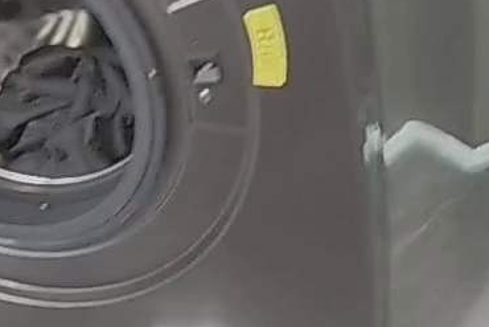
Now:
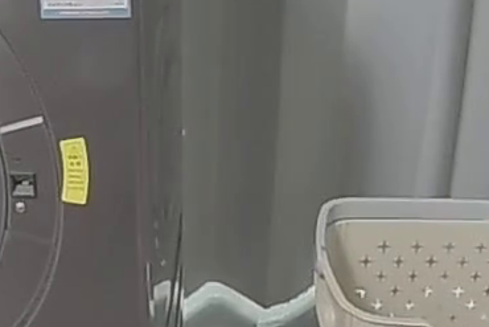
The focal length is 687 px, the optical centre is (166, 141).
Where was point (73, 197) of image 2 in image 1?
[268, 79]
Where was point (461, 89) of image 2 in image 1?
out of view
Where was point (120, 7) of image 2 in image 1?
out of view
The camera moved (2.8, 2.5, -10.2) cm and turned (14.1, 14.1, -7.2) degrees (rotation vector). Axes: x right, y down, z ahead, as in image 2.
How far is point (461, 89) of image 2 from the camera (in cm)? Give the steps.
In image 1: out of view, so can't triangulate
Estimated depth ≈ 107.2 cm
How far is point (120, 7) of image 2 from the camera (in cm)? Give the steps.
In image 1: out of view, so can't triangulate
Estimated depth ≈ 49.6 cm
